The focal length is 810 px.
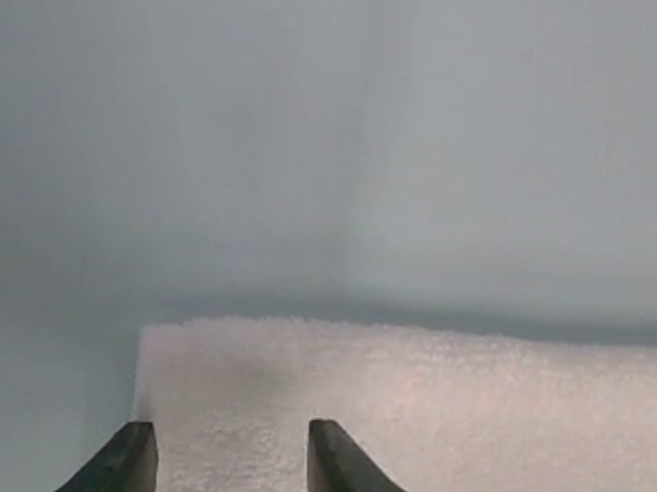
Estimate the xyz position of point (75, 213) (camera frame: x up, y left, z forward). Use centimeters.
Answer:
(0.7, 4.9, 15.4)

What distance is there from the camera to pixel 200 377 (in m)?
0.16

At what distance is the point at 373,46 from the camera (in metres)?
0.17

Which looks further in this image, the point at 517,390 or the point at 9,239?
the point at 517,390

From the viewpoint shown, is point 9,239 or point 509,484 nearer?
point 9,239

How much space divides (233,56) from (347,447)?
0.08 meters

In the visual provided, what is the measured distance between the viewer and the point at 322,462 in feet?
0.42

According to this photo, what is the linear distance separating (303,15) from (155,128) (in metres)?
0.04

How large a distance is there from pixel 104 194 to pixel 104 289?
0.02 metres

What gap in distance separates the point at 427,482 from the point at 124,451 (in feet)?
0.28

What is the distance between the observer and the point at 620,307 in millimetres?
191

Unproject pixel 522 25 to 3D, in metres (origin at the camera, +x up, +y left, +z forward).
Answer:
(0.045, -0.040, 0.178)

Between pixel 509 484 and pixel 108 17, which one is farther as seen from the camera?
pixel 509 484

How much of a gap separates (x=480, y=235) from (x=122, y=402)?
0.08 meters

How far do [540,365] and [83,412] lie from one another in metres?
0.10

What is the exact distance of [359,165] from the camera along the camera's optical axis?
0.17 m

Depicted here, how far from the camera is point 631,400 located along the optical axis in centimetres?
19.4

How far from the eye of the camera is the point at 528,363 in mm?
185

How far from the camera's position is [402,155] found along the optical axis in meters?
0.17

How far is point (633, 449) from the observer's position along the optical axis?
195 millimetres

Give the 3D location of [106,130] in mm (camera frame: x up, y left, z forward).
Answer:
(22, 43, 155)
